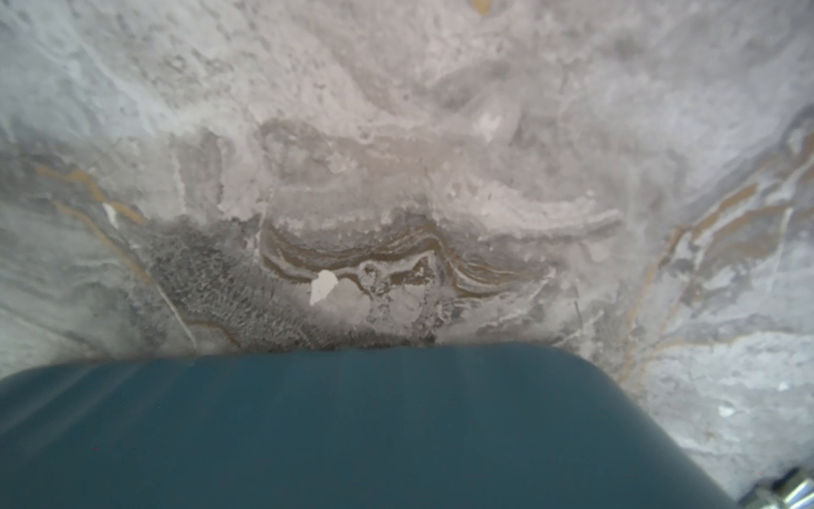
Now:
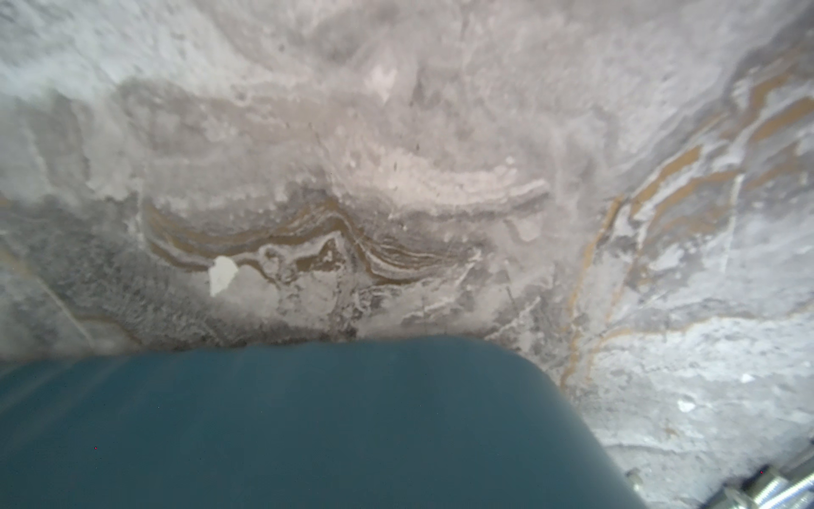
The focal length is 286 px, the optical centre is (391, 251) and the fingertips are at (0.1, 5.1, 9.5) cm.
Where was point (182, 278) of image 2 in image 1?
[287, 289]
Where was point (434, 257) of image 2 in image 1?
[514, 274]
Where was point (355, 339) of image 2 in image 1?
[433, 345]
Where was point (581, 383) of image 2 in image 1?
[633, 388]
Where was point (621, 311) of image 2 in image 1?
[674, 324]
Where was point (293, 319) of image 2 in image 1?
[380, 326]
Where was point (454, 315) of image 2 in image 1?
[525, 325]
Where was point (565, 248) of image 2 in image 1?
[630, 268]
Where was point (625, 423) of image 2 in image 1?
[668, 427]
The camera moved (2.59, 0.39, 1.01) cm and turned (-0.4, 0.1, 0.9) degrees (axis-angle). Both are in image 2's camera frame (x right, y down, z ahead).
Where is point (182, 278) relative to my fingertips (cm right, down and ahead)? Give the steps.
Match in image 1: (287, 289)
Lens distortion: small
With the camera's turn undone = (287, 289) rotated by (0.4, -0.1, -0.9) degrees = (287, 289)
Parallax in x = 287 - 182 = 105 px
Pixels from centre = 287 - 391 = -104 px
Depth = (focal length * move right - pixels from centre * move ahead) / parallax = (286 * 2.59 - (-104) * 1.01) / 105 = (740.74 - (-105.04)) / 105 = 845.78 / 105 = 8.1 cm
Right of the camera = (x - centre x) * depth / focal length = (182 - 391) * 8.1 / 286 = -5.9 cm
Down from the camera = (y - centre y) * depth / focal length = (278 - 251) * 8.1 / 286 = 0.8 cm
Offset = (right, down, depth) - fingertips = (-5.9, 0.8, 8.1) - (0.1, 5.1, 9.5) = (-6.0, -4.3, -1.4) cm
Between the fingers? no
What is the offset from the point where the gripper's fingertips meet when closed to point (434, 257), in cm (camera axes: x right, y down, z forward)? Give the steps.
Match in image 1: (514, 274)
Lens distortion: small
With the camera's turn undone = (514, 274) rotated by (0.4, -0.1, -0.9) degrees = (514, 270)
Parallax in x = 514 - 434 = 80 px
Pixels from centre = 514 - 391 = 123 px
Depth = (focal length * move right - pixels from centre * move ahead) / parallax = (286 * 2.59 - 123 * 1.01) / 80 = (740.74 - 124.23) / 80 = 616.51 / 80 = 7.7 cm
Right of the camera = (x - centre x) * depth / focal length = (434 - 391) * 7.7 / 286 = 1.2 cm
Down from the camera = (y - centre y) * depth / focal length = (257 - 251) * 7.7 / 286 = 0.2 cm
Offset = (right, down, depth) - fingertips = (1.2, 0.2, 7.7) - (0.1, 5.1, 9.5) = (1.1, -4.9, -1.8) cm
Between the fingers? no
